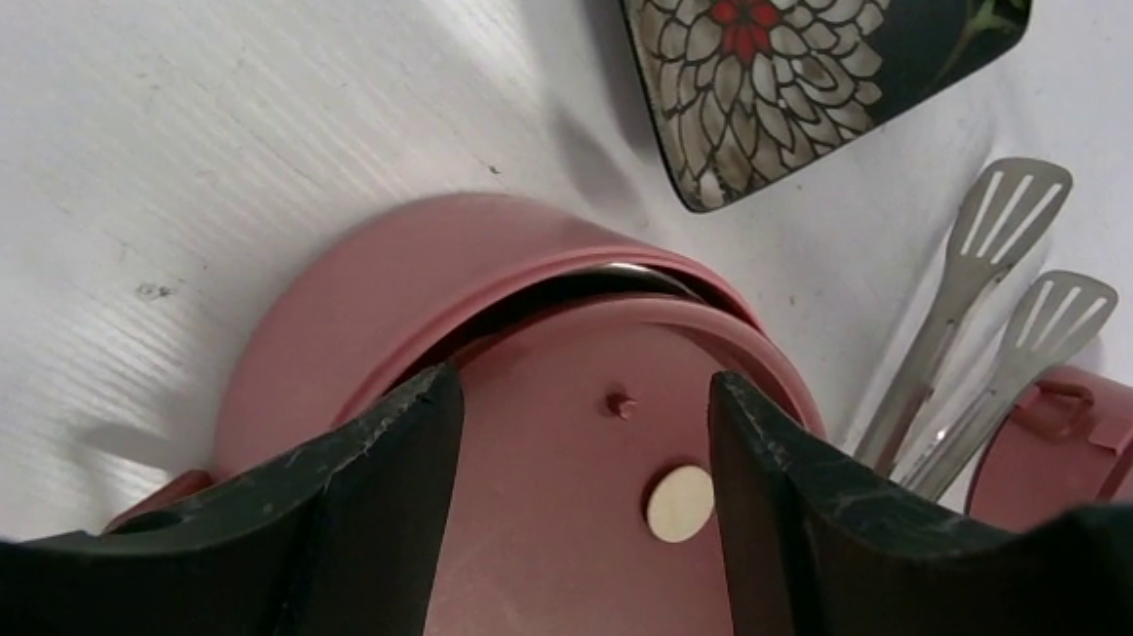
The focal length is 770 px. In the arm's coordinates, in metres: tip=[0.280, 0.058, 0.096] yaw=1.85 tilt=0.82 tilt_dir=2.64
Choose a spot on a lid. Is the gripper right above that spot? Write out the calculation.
Lid: at (578, 629)
Going straight down, the gripper lands at: (531, 355)
Gap right in the image ≈ 0.009 m
Gap up in the image ≈ -0.075 m
Image right, in the arm's axes = (cos(yaw), sin(yaw)) = (cos(1.85), sin(1.85)) = (-0.276, 0.961)
Image up, in the arm's axes = (-sin(yaw), cos(yaw)) = (-0.961, -0.276)
Move = gap right * image right + gap up * image up = 0.009 * (-0.276, 0.961) + (-0.075) * (-0.961, -0.276) = (0.070, 0.029) m
Target = tip + move = (0.280, 0.058) + (0.070, 0.029) = (0.350, 0.087) m
Length of the move = sqrt(0.070^2 + 0.029^2) = 0.076 m
Lined up (within 0.02 m)? 0.076 >= 0.02, so no
